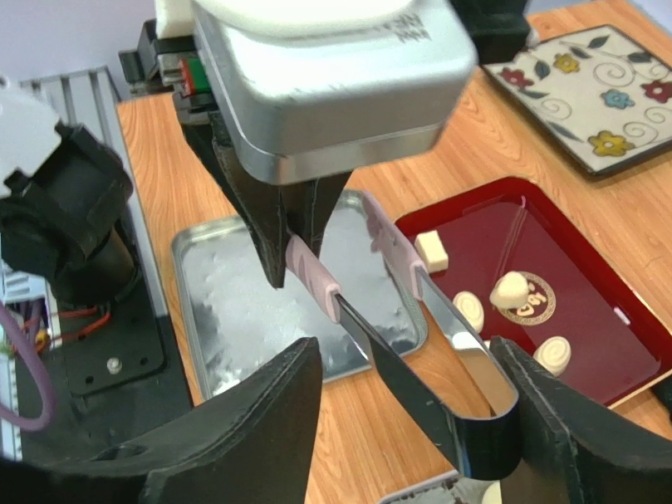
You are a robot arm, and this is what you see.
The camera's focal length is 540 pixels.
the red tray at <498, 223> left-right offset from the fingertips (m; positive means right): +0.094
the red tray at <498, 223> depth along approach from fingertips (m): 0.298
